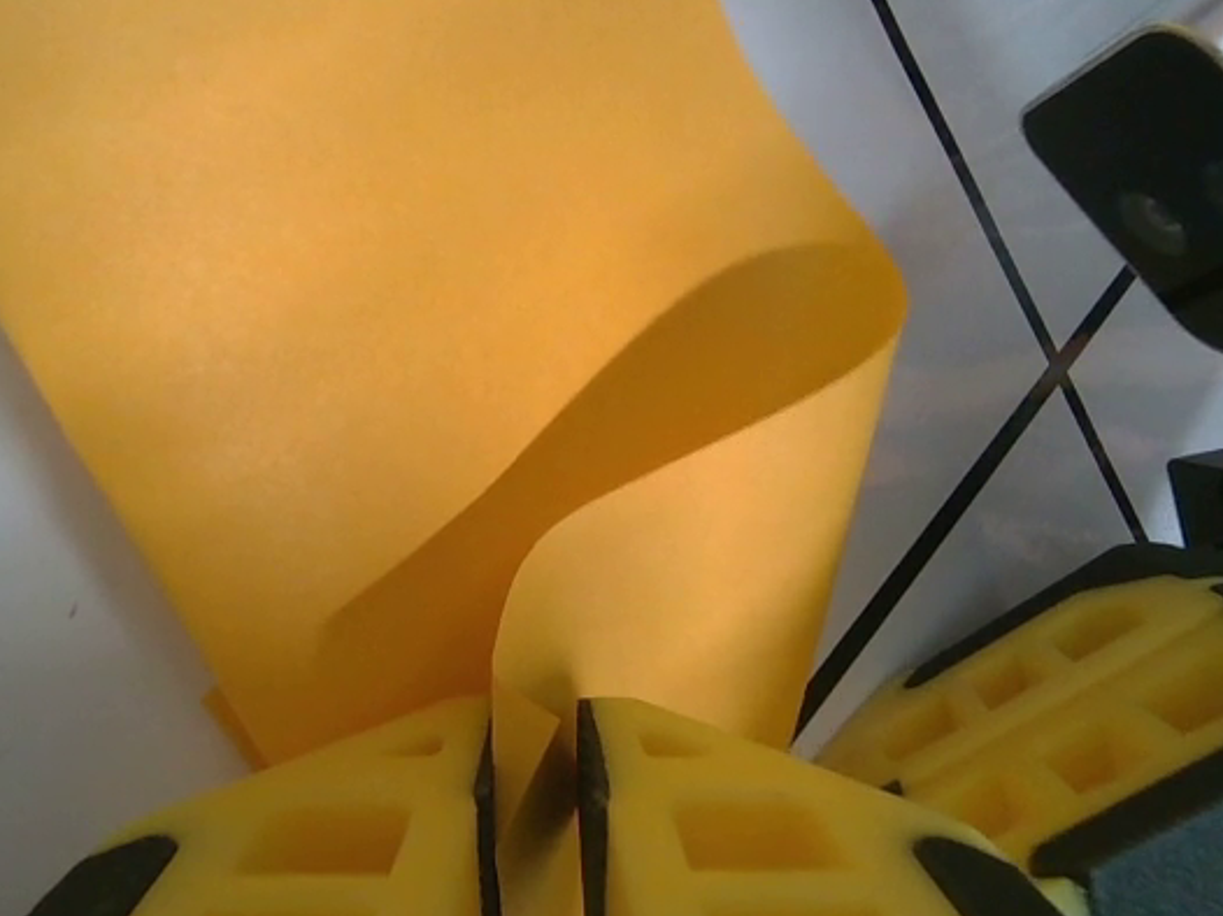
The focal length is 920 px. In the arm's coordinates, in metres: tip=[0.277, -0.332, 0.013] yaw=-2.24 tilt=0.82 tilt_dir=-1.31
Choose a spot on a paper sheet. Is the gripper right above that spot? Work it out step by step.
Paper sheet: pixel (377, 198)
Spot straight below the gripper: (544, 737)
Error right in the picture ≈ -0.019 m
Error up in the picture ≈ 0.054 m
Picture right, in the arm's axes = (cos(yaw), sin(yaw)) = (cos(-2.24), sin(-2.24)) = (-0.620, -0.784)
Picture up, in the arm's axes = (-sin(yaw), cos(yaw)) = (0.784, -0.620)
Move = error right * picture right + error up * picture up = -0.019 * (-0.620, -0.784) + 0.054 * (0.784, -0.620) = (0.054, -0.019) m
Goal = tip + move = (0.277, -0.332) + (0.054, -0.019) = (0.331, -0.351) m
Distance to move = sqrt(0.054^2 + (-0.019)^2) = 0.057 m
Lined up (within 0.02 m)? 0.057 >= 0.02, so no
